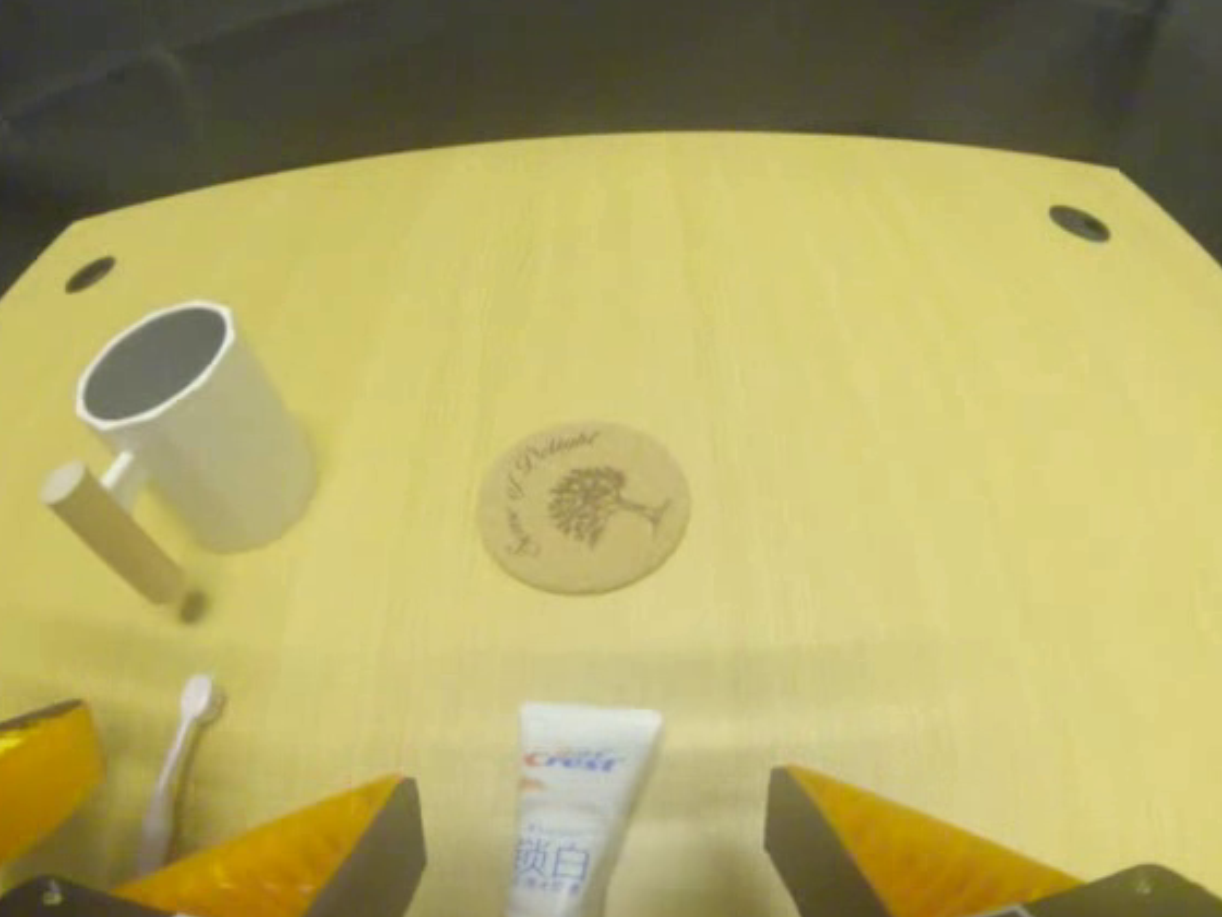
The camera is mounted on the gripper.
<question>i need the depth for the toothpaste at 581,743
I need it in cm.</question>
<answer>20.7</answer>
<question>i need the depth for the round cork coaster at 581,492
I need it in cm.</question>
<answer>30.3</answer>
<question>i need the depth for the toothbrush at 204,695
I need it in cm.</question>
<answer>23.1</answer>
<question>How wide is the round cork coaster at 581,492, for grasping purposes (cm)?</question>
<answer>9.0</answer>
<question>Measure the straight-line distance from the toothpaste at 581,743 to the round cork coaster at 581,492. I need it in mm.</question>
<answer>129</answer>
